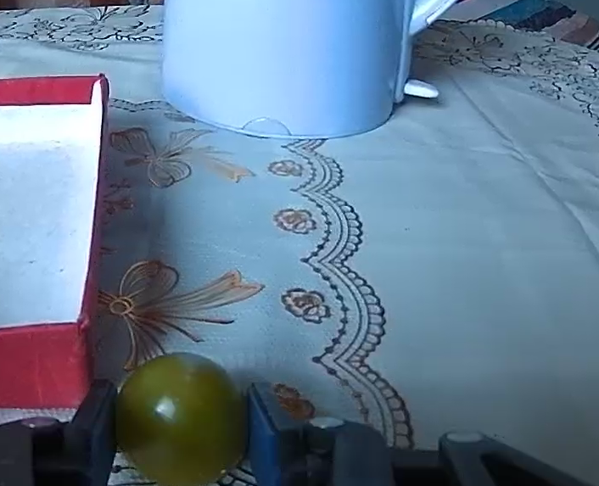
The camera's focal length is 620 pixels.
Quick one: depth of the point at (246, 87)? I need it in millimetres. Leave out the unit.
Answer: 339
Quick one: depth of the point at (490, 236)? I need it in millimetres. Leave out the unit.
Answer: 279
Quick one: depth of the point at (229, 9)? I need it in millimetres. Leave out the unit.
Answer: 325
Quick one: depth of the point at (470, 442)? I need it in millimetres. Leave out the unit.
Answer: 92
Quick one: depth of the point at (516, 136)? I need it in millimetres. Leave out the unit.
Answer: 389
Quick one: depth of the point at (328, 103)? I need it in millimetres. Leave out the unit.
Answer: 348
